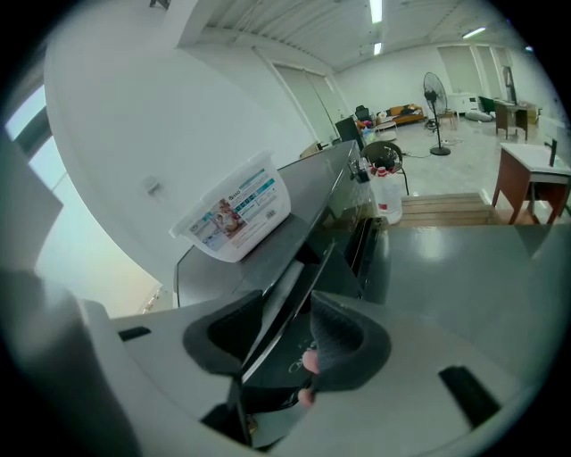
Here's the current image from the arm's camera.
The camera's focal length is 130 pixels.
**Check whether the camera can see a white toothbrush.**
no

